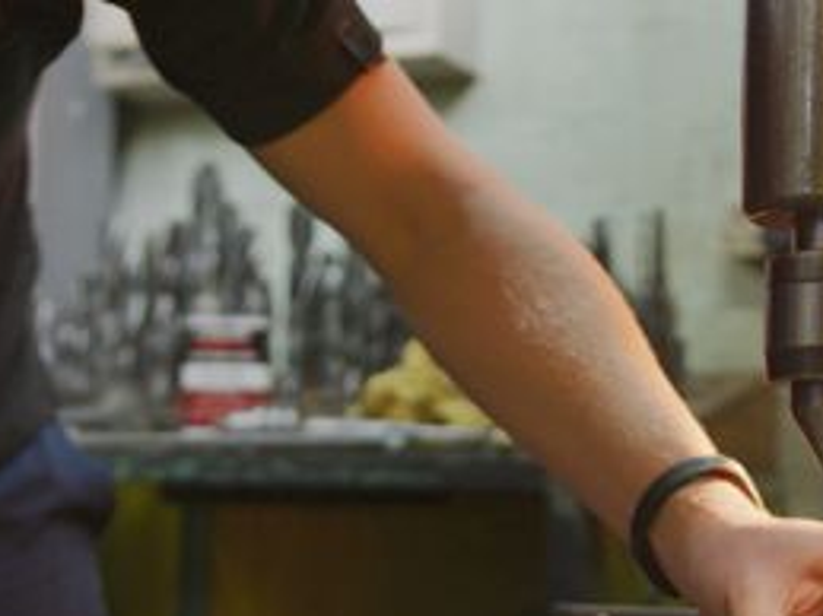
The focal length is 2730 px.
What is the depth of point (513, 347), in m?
1.31
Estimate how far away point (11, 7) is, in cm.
136.0
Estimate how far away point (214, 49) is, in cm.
131.1
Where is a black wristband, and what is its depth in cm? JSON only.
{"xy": [665, 496], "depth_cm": 121.2}
